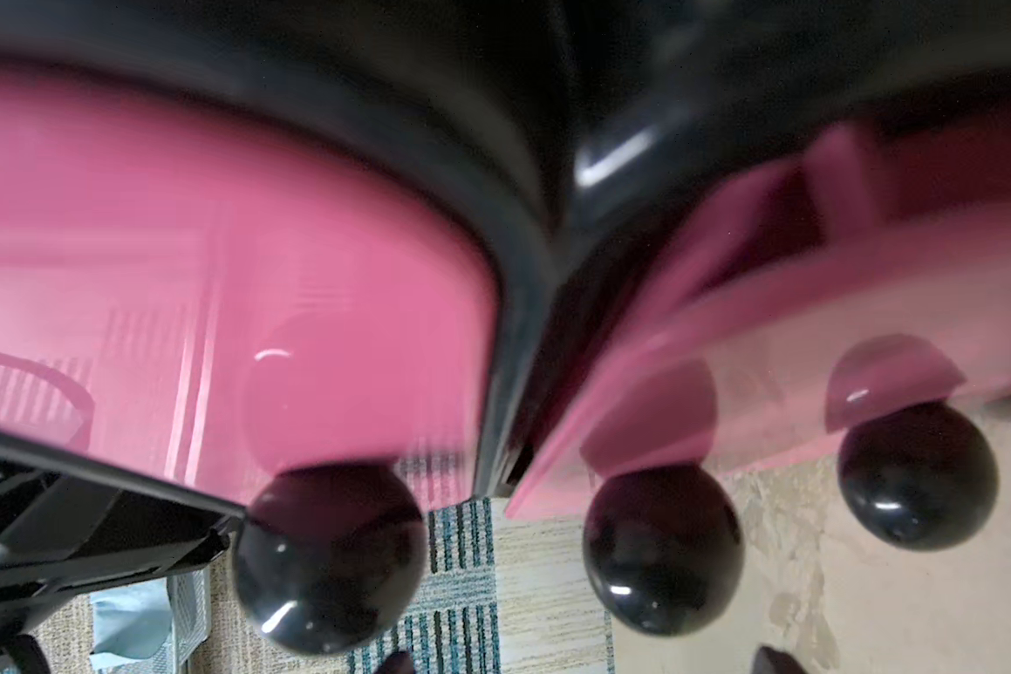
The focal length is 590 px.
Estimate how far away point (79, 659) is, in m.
0.52
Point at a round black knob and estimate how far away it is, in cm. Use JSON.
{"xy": [656, 575], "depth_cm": 11.7}
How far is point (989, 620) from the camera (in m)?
0.15
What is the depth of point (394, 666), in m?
0.09
